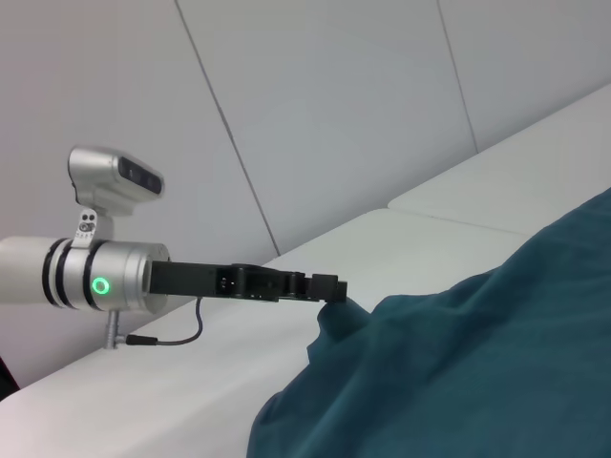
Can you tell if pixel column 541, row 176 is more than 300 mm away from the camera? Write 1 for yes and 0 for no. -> 1
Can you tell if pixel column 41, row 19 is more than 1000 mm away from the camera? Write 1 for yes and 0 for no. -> 0
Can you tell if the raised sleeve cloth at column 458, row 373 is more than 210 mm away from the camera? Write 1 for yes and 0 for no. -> 1
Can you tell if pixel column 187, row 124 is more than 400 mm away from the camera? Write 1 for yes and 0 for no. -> 1
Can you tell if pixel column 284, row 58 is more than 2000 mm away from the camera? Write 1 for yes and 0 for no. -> 0
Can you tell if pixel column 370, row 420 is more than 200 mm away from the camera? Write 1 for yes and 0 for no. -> 1
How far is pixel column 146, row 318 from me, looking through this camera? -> It's about 824 mm away.
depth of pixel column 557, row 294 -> 486 mm.
